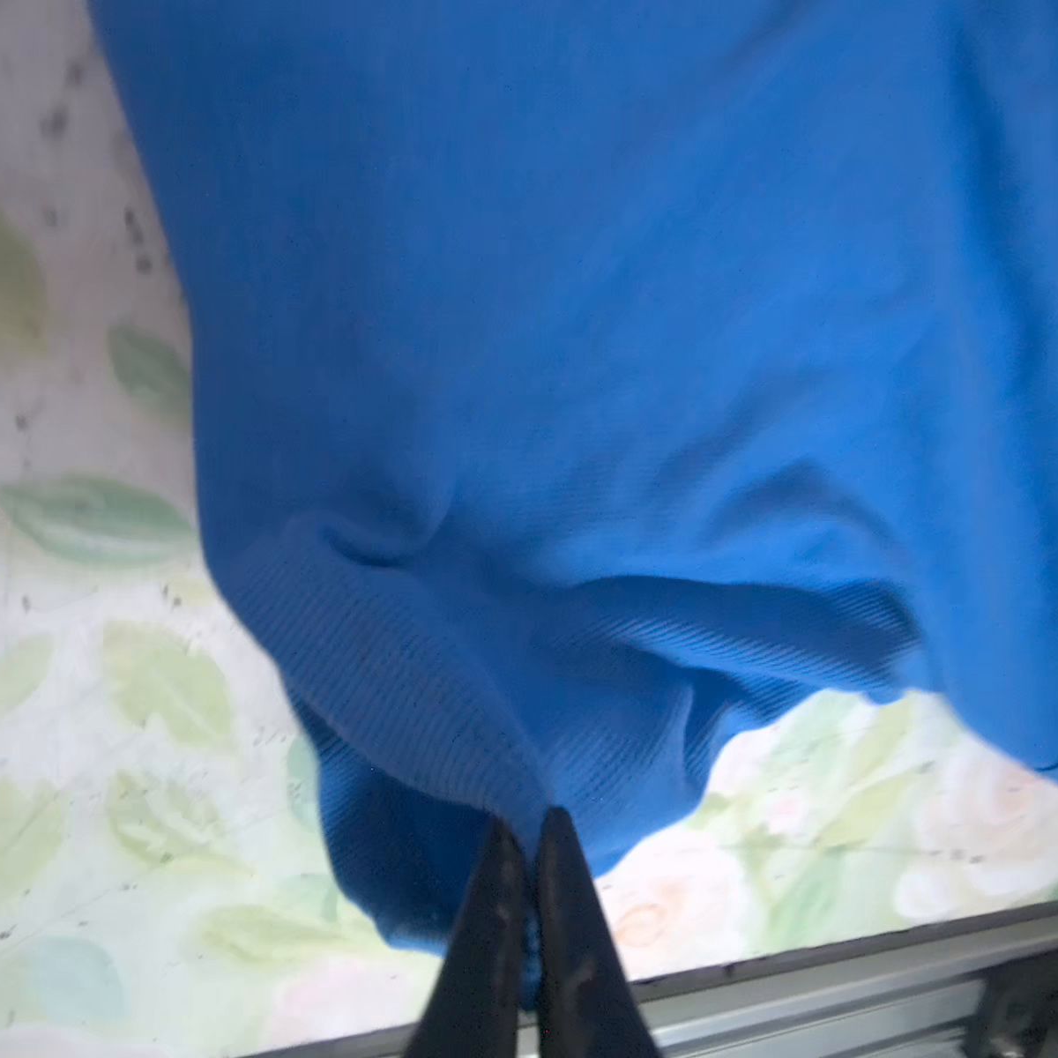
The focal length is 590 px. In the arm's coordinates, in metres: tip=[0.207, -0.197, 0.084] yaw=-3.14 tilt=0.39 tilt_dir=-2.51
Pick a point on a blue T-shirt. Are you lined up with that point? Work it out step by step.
Blue T-shirt: at (623, 320)
Going straight down, the gripper lands at: (446, 656)
Error right in the picture ≈ 0.046 m
Error up in the picture ≈ 0.079 m
Picture right, in the arm's axes = (cos(yaw), sin(yaw)) = (cos(-3.14), sin(-3.14)) = (-1.000, -0.002)
Picture up, in the arm's axes = (-sin(yaw), cos(yaw)) = (0.002, -1.000)
Move = error right · picture right + error up · picture up = 0.046 · (-1.000, -0.002) + 0.079 · (0.002, -1.000) = (-0.046, -0.079) m
Goal = tip + move = (0.207, -0.197) + (-0.046, -0.079) = (0.161, -0.276) m
Distance to move = √((-0.046)² + (-0.079)²) = 0.091 m
Lined up (within 0.02 m)? 0.091 ≥ 0.02, so no
